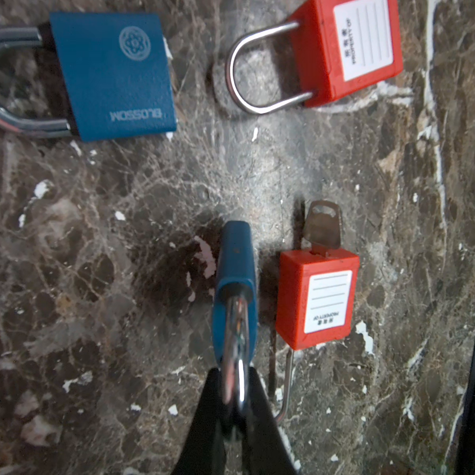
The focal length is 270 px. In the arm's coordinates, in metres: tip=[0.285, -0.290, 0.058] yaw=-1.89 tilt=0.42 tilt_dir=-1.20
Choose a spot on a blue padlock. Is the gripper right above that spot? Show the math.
Blue padlock: pixel (110, 46)
Spot straight below the gripper: (200, 316)
Error right in the picture ≈ -0.032 m
Error up in the picture ≈ 0.106 m
Picture right, in the arm's axes = (cos(yaw), sin(yaw)) = (cos(-1.89), sin(-1.89)) = (-0.314, -0.949)
Picture up, in the arm's axes = (-sin(yaw), cos(yaw)) = (0.949, -0.314)
Move = error right · picture right + error up · picture up = -0.032 · (-0.314, -0.949) + 0.106 · (0.949, -0.314) = (0.111, -0.003) m
Target = tip + move = (0.285, -0.290) + (0.111, -0.003) = (0.396, -0.293) m
Length of the move = √(0.111² + (-0.003)²) = 0.111 m
Lined up (within 0.02 m)? 0.111 ≥ 0.02, so no
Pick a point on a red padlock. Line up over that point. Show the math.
Red padlock: pixel (344, 35)
Spot straight below the gripper: (200, 316)
Error right in the picture ≈ 0.062 m
Error up in the picture ≈ 0.122 m
Picture right, in the arm's axes = (cos(yaw), sin(yaw)) = (cos(-1.89), sin(-1.89)) = (-0.314, -0.949)
Picture up, in the arm's axes = (-sin(yaw), cos(yaw)) = (0.949, -0.314)
Move = error right · picture right + error up · picture up = 0.062 · (-0.314, -0.949) + 0.122 · (0.949, -0.314) = (0.096, -0.097) m
Target = tip + move = (0.285, -0.290) + (0.096, -0.097) = (0.381, -0.387) m
Length of the move = √(0.096² + (-0.097)²) = 0.136 m
Lined up before the move (within 0.02 m)? 0.136 ≥ 0.02, so no
